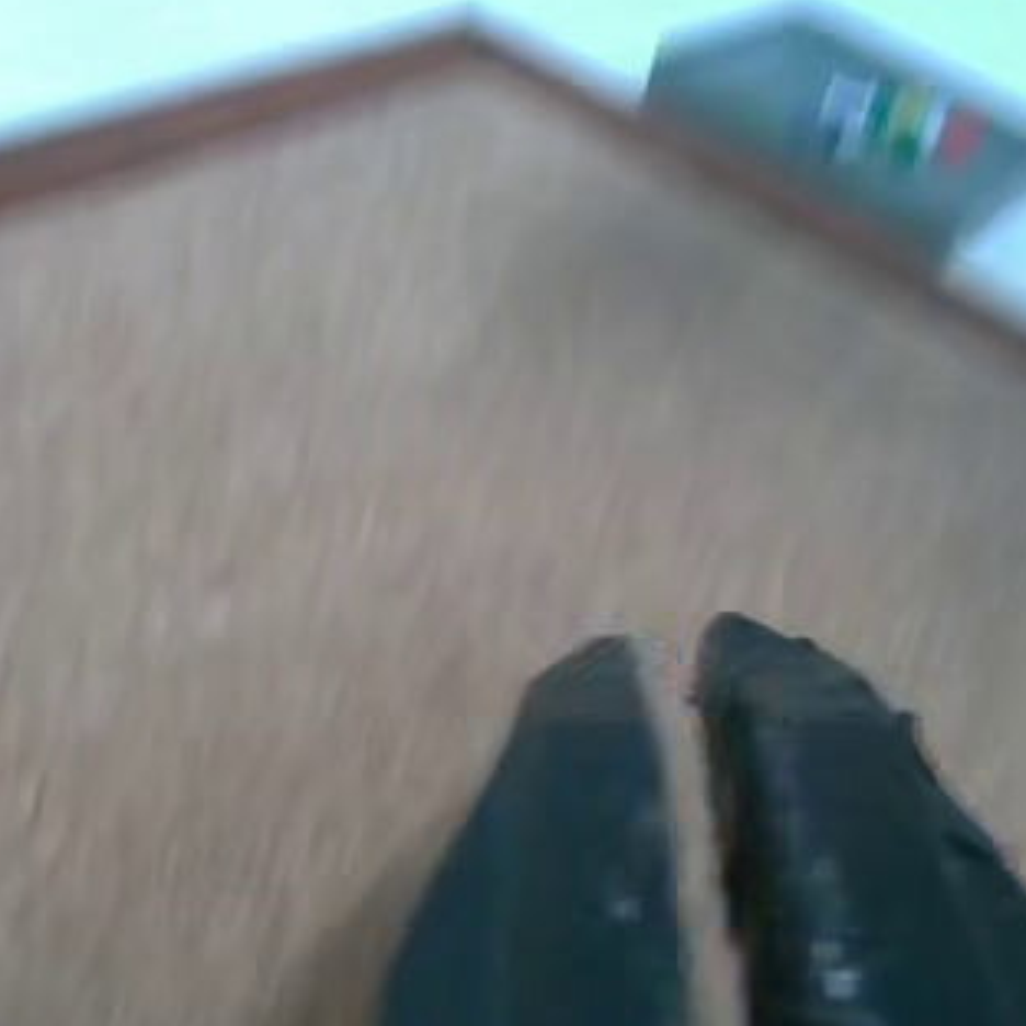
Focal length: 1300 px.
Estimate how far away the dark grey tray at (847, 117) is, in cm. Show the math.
True size ≈ 9.6 cm
Opposite edges: (686, 37), (1015, 201)
Size in the image = √((1015 − 686)² + (201 − 37)²) = 368 px
Distance from the camera = focal length × true size / size in the image = 1300 × 9.6 / 368 = 33.9 cm
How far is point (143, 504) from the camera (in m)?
0.16
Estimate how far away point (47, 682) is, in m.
0.14
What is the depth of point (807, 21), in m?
0.38
